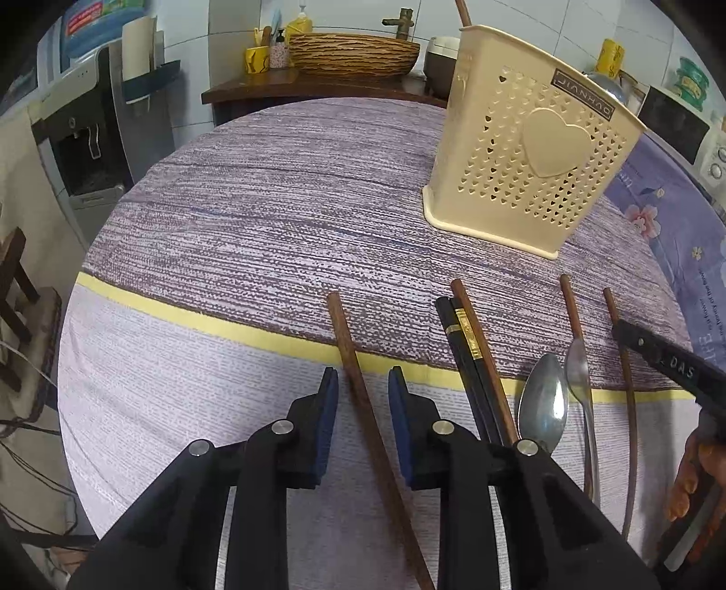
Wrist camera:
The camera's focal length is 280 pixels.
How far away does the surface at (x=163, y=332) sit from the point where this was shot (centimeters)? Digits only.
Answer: 12.8
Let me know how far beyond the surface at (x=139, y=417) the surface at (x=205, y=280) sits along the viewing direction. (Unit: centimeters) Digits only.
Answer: 5.2
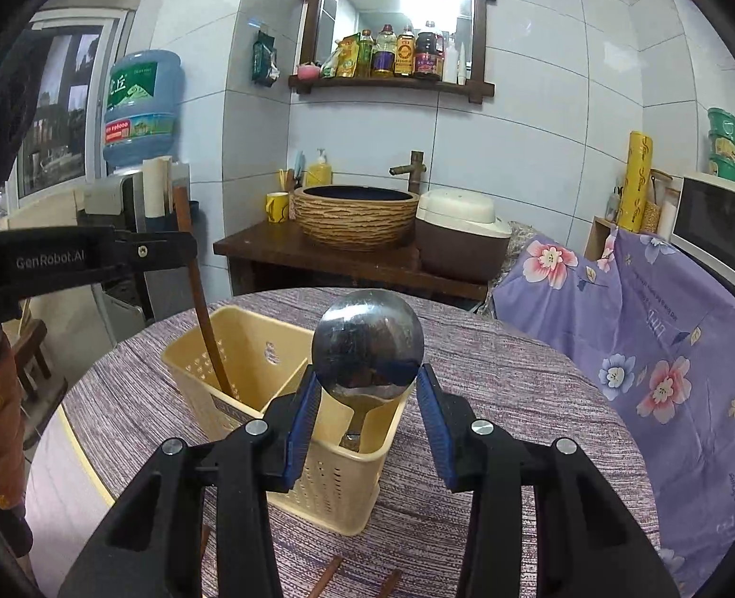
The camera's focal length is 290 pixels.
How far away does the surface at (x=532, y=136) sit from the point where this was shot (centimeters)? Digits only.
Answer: 81.9
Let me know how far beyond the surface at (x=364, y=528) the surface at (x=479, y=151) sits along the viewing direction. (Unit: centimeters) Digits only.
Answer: 71.8
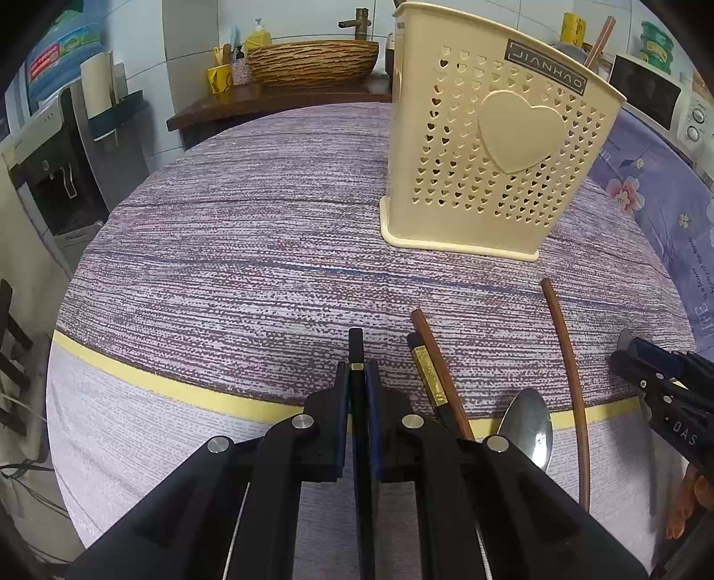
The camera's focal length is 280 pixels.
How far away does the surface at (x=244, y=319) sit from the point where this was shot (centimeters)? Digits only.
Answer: 14.6
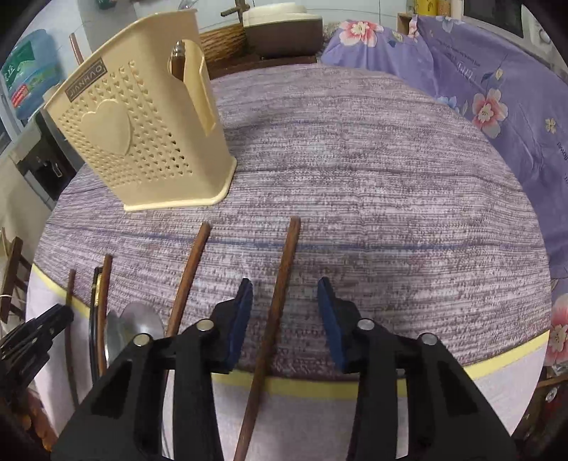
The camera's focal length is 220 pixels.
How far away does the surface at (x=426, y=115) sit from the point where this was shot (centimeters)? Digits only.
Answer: 22.3
